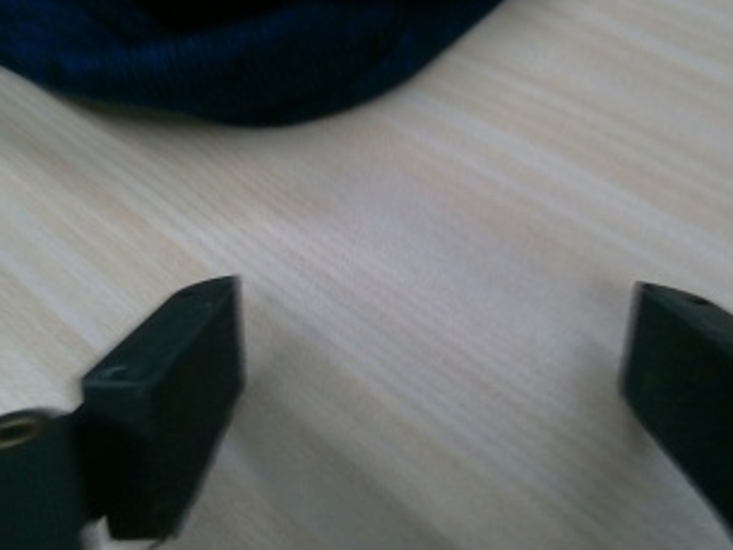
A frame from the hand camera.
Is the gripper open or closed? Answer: The gripper is open.
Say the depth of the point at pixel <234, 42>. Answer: I'd estimate 13.1 cm.
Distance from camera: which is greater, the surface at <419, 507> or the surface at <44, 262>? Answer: The surface at <44, 262> is deeper.
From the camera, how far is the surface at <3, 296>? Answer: 12.0 cm from the camera.
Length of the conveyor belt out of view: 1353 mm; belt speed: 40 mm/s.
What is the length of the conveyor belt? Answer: 1353 mm
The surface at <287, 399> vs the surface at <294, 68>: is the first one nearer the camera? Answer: yep
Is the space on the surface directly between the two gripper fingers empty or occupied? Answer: Empty
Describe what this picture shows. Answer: Two dark gripper fingers reach over a light wood-grain surface, with a dark blue fabric item at the top edge.
